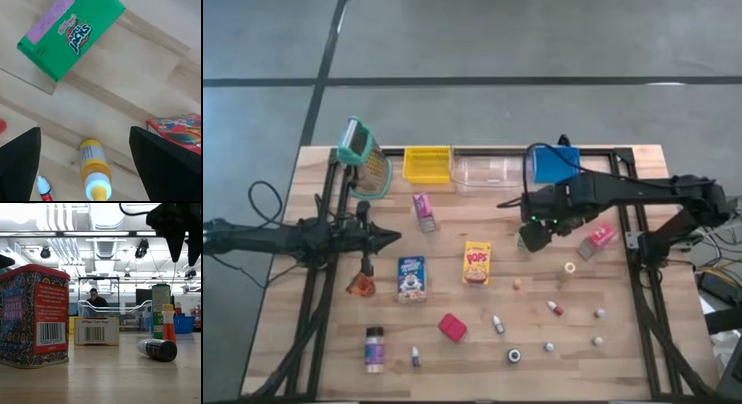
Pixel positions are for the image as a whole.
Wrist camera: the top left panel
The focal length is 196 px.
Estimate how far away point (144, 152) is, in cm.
9.0
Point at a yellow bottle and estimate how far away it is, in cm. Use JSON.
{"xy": [95, 173], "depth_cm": 20.8}
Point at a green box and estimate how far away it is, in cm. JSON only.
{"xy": [69, 33], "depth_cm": 13.7}
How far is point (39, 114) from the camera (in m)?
0.28
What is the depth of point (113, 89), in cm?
27.1
